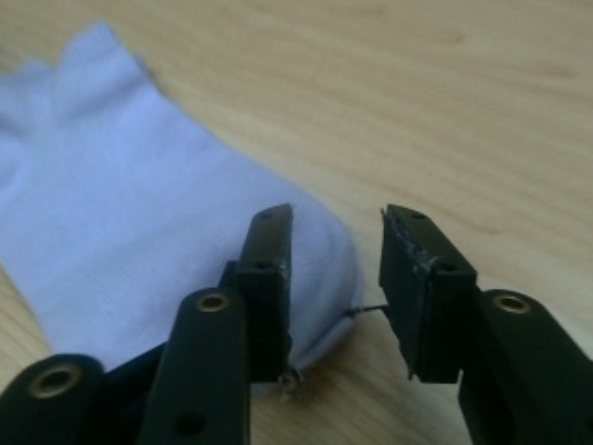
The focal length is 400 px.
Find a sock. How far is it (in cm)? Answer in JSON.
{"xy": [108, 199], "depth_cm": 13.6}
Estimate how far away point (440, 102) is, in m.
0.168
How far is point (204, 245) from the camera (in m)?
0.119
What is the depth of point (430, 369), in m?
0.077
